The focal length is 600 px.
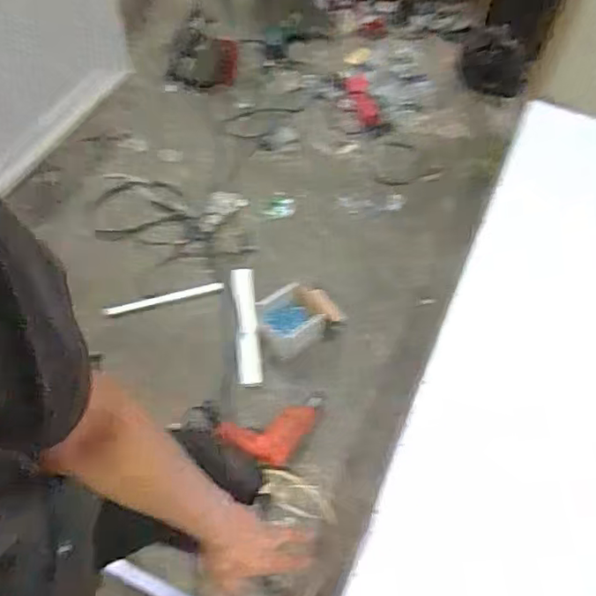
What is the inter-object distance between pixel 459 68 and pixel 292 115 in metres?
0.666

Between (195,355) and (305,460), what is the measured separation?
1.264 ft

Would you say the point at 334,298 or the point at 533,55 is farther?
the point at 533,55

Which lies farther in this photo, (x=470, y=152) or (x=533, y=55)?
(x=533, y=55)

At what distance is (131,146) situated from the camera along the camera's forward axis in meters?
1.974

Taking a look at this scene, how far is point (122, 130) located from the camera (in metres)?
2.030

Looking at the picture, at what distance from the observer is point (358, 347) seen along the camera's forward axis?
1.575 metres

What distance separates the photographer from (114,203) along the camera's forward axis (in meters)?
1.808

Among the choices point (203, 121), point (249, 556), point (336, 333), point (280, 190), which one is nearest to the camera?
point (249, 556)

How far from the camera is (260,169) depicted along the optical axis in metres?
1.884

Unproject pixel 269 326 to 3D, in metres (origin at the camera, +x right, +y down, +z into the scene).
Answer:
(-0.073, 0.073, 1.533)

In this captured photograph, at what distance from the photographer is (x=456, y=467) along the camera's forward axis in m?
1.181

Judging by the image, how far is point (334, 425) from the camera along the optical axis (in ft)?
4.761

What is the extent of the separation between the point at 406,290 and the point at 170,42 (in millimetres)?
1234

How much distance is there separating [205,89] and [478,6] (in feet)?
3.793

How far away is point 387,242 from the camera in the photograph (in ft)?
5.910

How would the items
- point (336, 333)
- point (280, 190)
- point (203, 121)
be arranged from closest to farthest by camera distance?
point (336, 333) < point (280, 190) < point (203, 121)

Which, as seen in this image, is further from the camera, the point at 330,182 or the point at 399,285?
the point at 330,182

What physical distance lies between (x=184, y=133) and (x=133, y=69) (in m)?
0.341

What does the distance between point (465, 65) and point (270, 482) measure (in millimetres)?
1671

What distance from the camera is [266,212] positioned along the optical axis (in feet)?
5.957

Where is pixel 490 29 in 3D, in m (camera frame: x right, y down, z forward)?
(0.719, -1.002, 2.234)

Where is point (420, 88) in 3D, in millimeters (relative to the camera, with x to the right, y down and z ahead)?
(432, -741, 2117)
